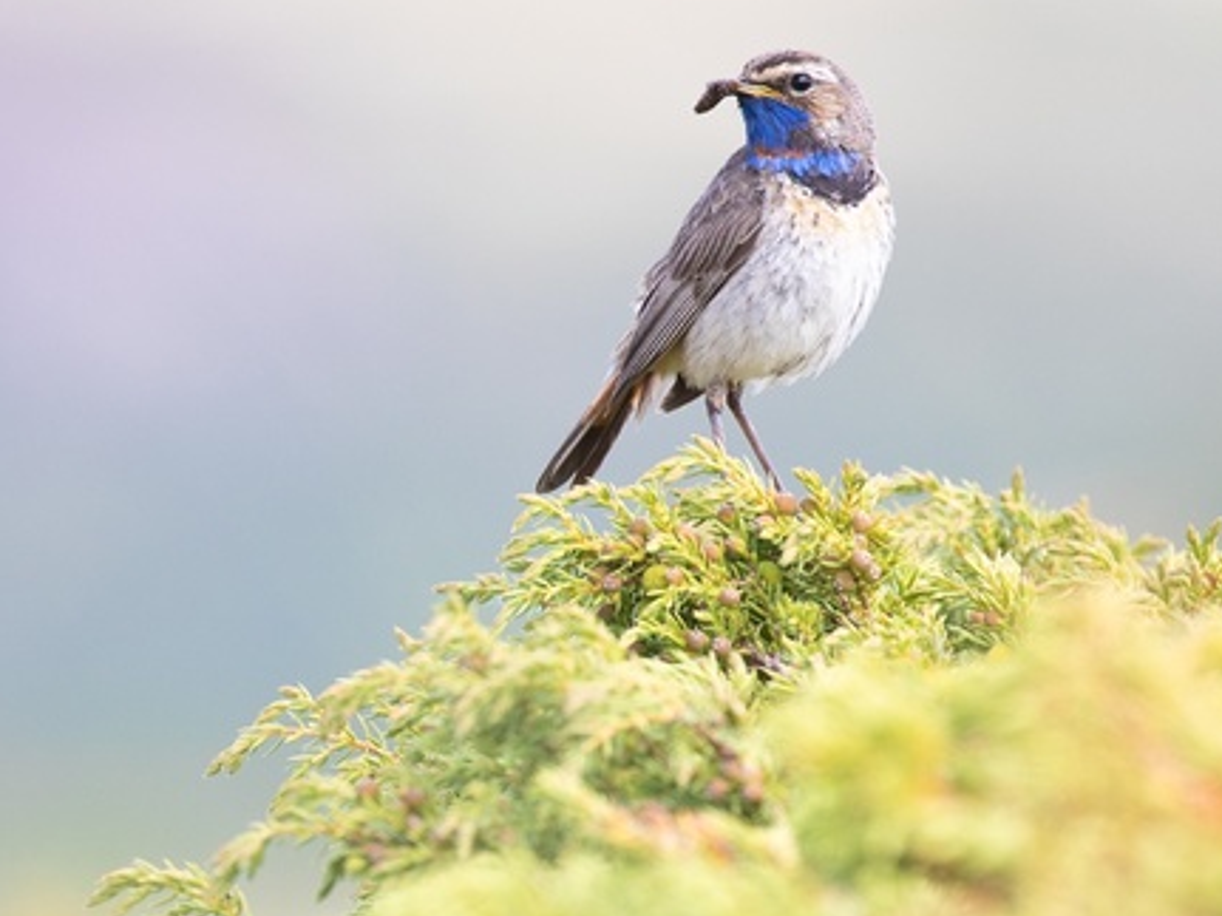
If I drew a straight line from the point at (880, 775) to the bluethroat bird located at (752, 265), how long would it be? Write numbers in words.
Eighteen inches
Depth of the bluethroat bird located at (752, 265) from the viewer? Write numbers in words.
Forty-one inches
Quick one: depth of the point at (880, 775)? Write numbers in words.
Twenty-four inches
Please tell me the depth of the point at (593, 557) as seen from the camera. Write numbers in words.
Thirty inches
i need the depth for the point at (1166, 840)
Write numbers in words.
Twenty-three inches
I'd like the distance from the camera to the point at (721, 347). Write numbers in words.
Forty-one inches
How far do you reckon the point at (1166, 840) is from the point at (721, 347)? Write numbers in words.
Nineteen inches
